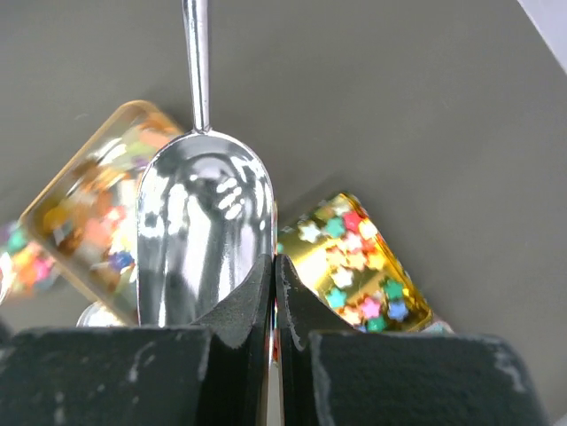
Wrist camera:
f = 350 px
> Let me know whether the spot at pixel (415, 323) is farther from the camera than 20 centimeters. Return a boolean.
True
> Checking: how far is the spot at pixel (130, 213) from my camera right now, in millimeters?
394 millimeters or so.
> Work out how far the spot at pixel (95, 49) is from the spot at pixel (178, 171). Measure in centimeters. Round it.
Best guess: 33 centimeters.
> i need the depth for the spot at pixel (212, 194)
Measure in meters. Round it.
Depth: 0.15 meters.
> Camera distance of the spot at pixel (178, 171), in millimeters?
Roughly 146 millimeters from the viewpoint.
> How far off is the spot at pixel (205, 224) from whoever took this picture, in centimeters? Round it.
Depth: 15 centimeters.
